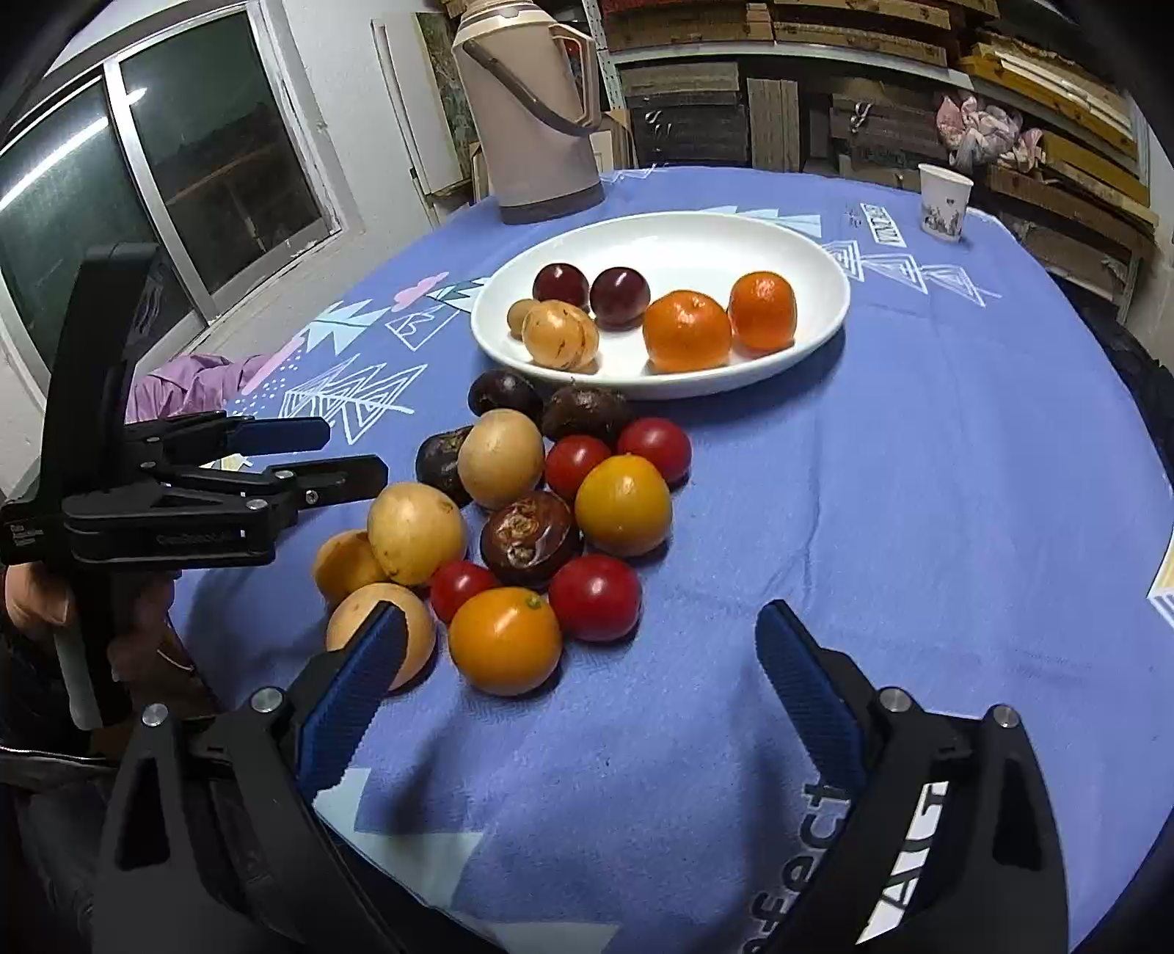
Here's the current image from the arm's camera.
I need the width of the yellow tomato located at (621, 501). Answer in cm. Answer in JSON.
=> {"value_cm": 3.5}
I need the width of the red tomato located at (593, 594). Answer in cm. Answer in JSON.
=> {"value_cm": 3.1}
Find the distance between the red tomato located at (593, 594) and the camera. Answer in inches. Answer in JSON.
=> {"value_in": 5.7}
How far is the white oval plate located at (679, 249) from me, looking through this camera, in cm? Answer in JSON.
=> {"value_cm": 34.7}
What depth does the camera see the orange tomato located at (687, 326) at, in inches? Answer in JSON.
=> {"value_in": 8.2}
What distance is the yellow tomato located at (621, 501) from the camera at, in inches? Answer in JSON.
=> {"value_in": 6.3}
